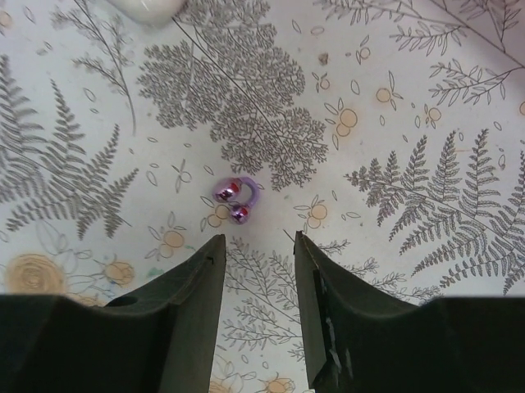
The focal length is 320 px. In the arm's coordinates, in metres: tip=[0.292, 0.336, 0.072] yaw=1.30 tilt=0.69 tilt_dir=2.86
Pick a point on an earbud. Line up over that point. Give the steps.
Earbud: pixel (226, 190)
Where the gripper would land: (260, 214)
Gap right in the image ≈ -0.021 m
Gap up in the image ≈ 0.016 m
Image right, in the arm's axes = (cos(yaw), sin(yaw)) = (cos(1.30), sin(1.30)) = (0.267, 0.964)
Image up, in the arm's axes = (-sin(yaw), cos(yaw)) = (-0.964, 0.267)
Move = gap right * image right + gap up * image up = -0.021 * (0.267, 0.964) + 0.016 * (-0.964, 0.267) = (-0.021, -0.016) m
Target = tip + move = (0.292, 0.336) + (-0.021, -0.016) = (0.271, 0.320) m
Distance to move = sqrt((-0.021)^2 + (-0.016)^2) = 0.026 m
Lined up to begin with (within 0.02 m)? 0.026 >= 0.02, so no
